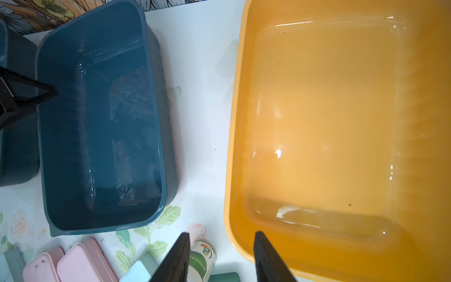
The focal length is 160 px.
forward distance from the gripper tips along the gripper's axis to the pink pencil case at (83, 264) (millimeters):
116
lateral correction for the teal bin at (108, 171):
left
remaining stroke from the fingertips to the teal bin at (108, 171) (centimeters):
21.8
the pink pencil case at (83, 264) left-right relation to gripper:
left
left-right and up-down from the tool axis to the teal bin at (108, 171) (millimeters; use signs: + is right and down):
(-245, 109)
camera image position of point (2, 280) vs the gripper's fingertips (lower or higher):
lower
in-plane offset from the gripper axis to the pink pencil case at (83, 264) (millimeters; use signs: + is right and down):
(-273, 243)
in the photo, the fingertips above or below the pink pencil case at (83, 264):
above
